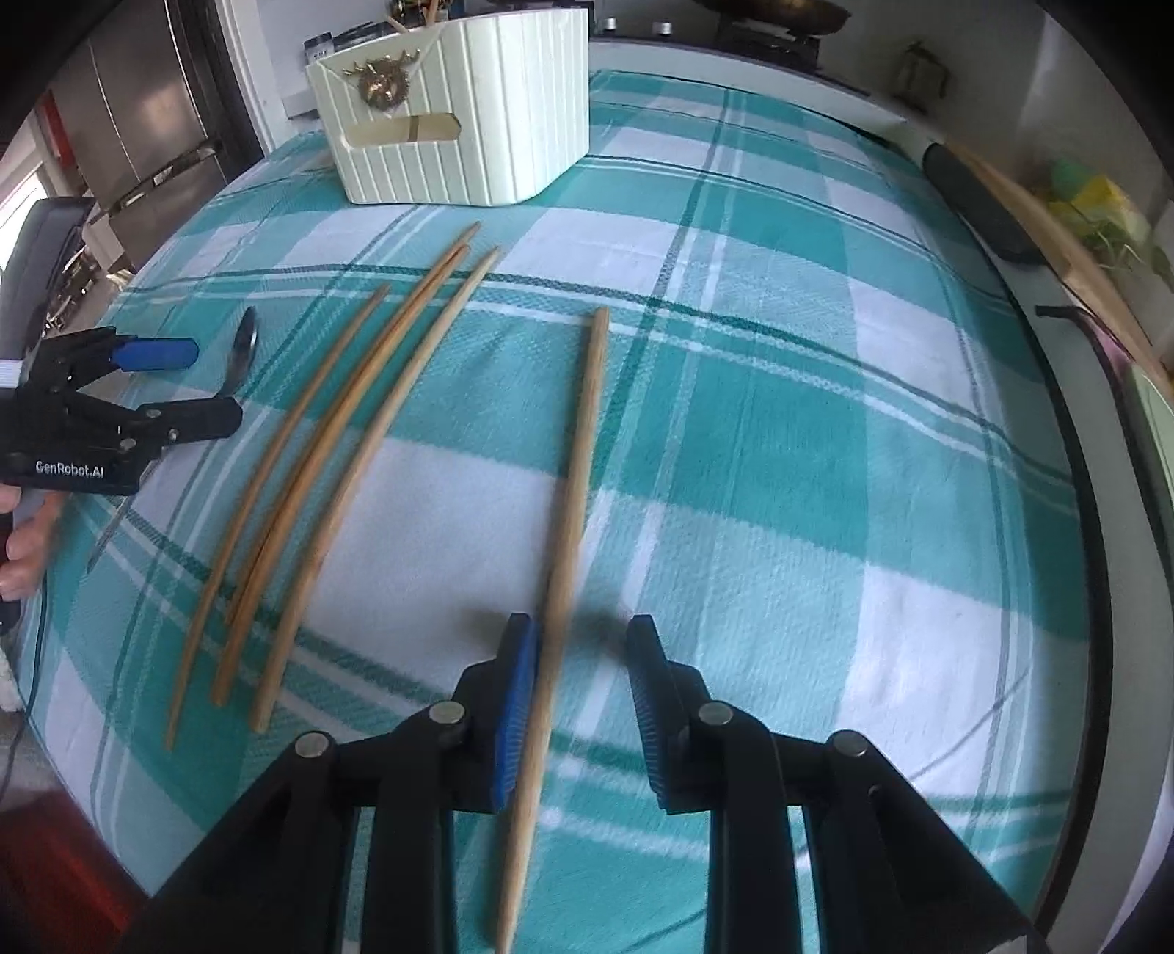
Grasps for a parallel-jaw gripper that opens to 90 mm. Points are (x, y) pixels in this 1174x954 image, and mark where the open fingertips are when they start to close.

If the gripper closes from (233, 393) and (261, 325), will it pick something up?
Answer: No

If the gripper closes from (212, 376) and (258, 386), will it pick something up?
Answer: No

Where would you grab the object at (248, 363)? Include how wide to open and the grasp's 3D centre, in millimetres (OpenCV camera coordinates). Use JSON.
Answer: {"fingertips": [[227, 347], [277, 365]], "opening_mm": 56, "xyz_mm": [-165, -76, 173]}

